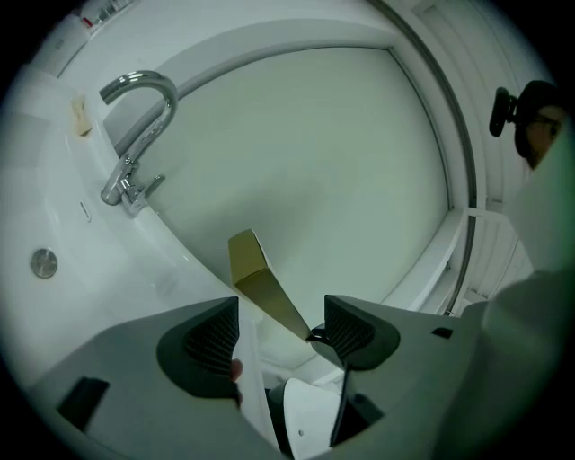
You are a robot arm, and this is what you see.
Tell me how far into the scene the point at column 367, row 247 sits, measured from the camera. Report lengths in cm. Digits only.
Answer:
59.8
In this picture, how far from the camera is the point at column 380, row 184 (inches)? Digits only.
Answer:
21.2
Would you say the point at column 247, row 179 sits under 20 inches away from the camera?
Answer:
Yes.
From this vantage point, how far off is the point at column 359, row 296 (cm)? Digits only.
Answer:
67.7
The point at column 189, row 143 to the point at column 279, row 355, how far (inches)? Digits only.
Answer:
43.8
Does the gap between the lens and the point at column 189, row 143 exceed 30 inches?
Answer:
No.
